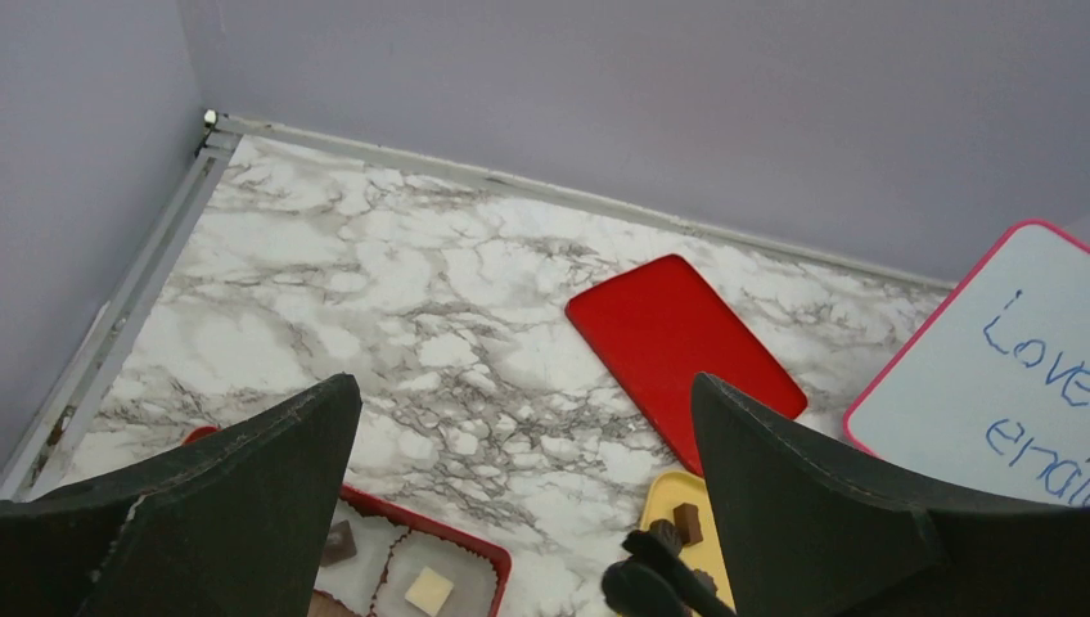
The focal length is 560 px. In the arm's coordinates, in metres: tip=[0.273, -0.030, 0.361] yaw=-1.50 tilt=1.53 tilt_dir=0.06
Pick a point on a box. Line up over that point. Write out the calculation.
Box: pixel (444, 534)
Going straight down, the gripper lands at: (398, 616)
Gap right in the picture ≈ 0.023 m
Gap up in the picture ≈ 0.051 m
Picture right, in the arm's axes = (cos(yaw), sin(yaw)) = (cos(-1.50), sin(-1.50)) = (0.071, -0.997)
Picture up, in the arm's axes = (-sin(yaw), cos(yaw)) = (0.997, 0.071)
Move = gap right · picture right + gap up · picture up = 0.023 · (0.071, -0.997) + 0.051 · (0.997, 0.071) = (0.052, -0.019) m
Goal = tip + move = (0.273, -0.030) + (0.052, -0.019) = (0.325, -0.049) m
Distance to move = √(0.052² + (-0.019)²) = 0.055 m
Already lined up (within 0.02 m)? 0.055 ≥ 0.02, so no
